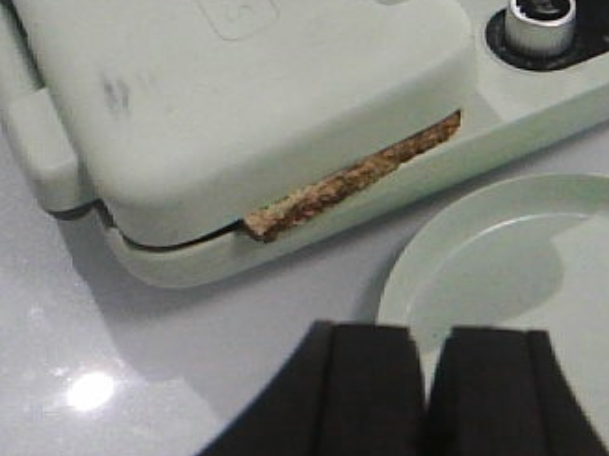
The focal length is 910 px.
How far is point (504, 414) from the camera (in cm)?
9.5
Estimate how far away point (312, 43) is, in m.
0.369
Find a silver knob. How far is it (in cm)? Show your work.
Pixel: (539, 15)
Opposite edges: (505, 19), (574, 19)
Size in pixels = 574 - 505 = 69 px
Physical size ~ 3.2 cm
Distance from the camera = focal length * physical size / size in pixels = 910 * 3.2 / 69 = 42.2 cm
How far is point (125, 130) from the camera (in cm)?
35.0
